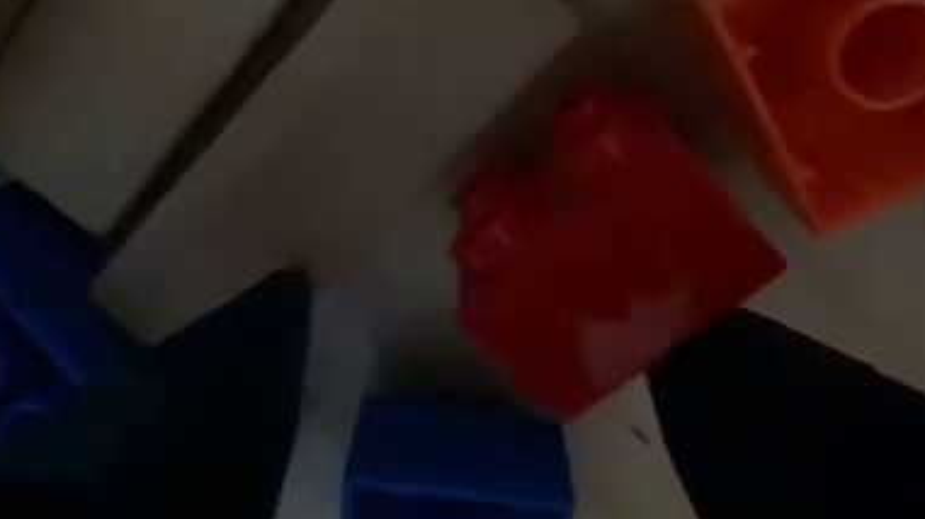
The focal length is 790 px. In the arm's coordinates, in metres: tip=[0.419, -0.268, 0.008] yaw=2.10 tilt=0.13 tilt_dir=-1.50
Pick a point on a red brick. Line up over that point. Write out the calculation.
Red brick: pixel (605, 258)
Going straight down, the gripper lands at: (481, 299)
Gap right in the image ≈ 0.013 m
Gap up in the image ≈ 0.014 m
Image right, in the arm's axes = (cos(yaw), sin(yaw)) = (cos(2.10), sin(2.10)) = (-0.505, 0.863)
Image up, in the arm's axes = (-sin(yaw), cos(yaw)) = (-0.863, -0.505)
Move = gap right × image right + gap up × image up = 0.013 × (-0.505, 0.863) + 0.014 × (-0.863, -0.505) = (-0.019, 0.004) m
Goal = tip + move = (0.419, -0.268) + (-0.019, 0.004) = (0.400, -0.264) m
Distance to move = √((-0.019)² + 0.004²) = 0.019 m
Lined up to begin with (within 0.02 m)? 0.019 < 0.02, so yes
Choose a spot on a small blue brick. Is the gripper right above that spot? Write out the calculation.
Small blue brick: pixel (460, 500)
Going straight down, the gripper lands at: (481, 299)
Gap right in the image ≈ -0.002 m
Gap up in the image ≈ -0.025 m
Image right, in the arm's axes = (cos(yaw), sin(yaw)) = (cos(2.10), sin(2.10)) = (-0.505, 0.863)
Image up, in the arm's axes = (-sin(yaw), cos(yaw)) = (-0.863, -0.505)
Move = gap right × image right + gap up × image up = -0.002 × (-0.505, 0.863) + (-0.025) × (-0.863, -0.505) = (0.023, 0.011) m
Goal = tip + move = (0.419, -0.268) + (0.023, 0.011) = (0.442, -0.257) m
Distance to move = √(0.023² + 0.011²) = 0.025 m
Lined up (within 0.02 m)? 0.025 ≥ 0.02, so no
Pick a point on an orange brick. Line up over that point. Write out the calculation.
Orange brick: pixel (889, 37)
Going straight down, the gripper lands at: (481, 299)
Gap right in the image ≈ 0.044 m
Gap up in the image ≈ 0.038 m
Image right, in the arm's axes = (cos(yaw), sin(yaw)) = (cos(2.10), sin(2.10)) = (-0.505, 0.863)
Image up, in the arm's axes = (-sin(yaw), cos(yaw)) = (-0.863, -0.505)
Move = gap right × image right + gap up × image up = 0.044 × (-0.505, 0.863) + 0.038 × (-0.863, -0.505) = (-0.055, 0.019) m
Goal = tip + move = (0.419, -0.268) + (-0.055, 0.019) = (0.364, -0.249) m
Distance to move = √((-0.055)² + 0.019²) = 0.058 m
Lined up to begin with (within 0.02 m)? 0.058 ≥ 0.02, so no
